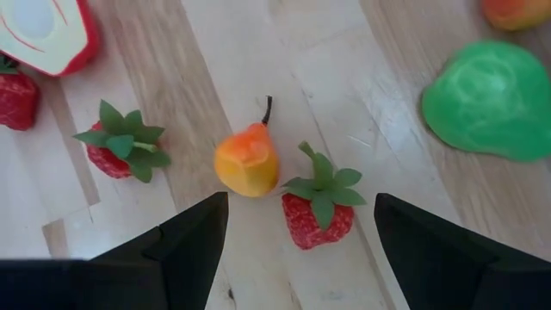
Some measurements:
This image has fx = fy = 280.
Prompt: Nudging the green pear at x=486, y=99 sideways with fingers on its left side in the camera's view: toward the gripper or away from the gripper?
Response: Away from the gripper

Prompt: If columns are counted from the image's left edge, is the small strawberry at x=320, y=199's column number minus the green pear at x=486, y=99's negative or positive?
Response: Negative

